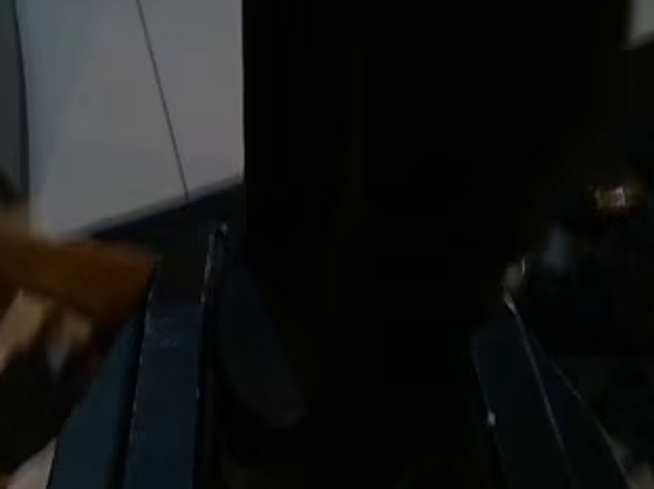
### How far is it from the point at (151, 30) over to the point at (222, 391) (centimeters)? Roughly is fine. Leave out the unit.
89

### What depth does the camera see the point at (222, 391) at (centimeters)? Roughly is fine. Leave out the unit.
7

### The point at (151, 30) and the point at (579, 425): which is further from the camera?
point at (151, 30)

